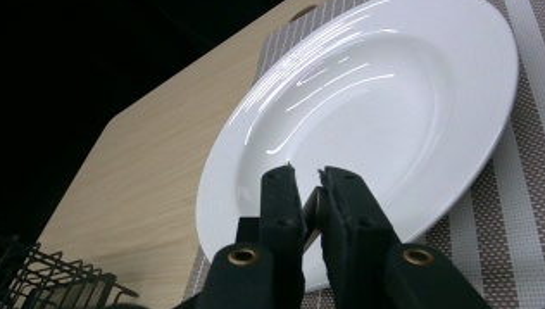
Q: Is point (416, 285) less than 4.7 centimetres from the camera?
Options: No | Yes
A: No
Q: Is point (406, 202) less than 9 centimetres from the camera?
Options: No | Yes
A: No
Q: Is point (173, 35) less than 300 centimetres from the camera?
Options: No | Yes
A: Yes
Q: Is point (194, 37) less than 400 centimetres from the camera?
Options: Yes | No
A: Yes
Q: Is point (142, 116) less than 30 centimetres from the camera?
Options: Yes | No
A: No
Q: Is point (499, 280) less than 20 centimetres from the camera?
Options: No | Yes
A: Yes
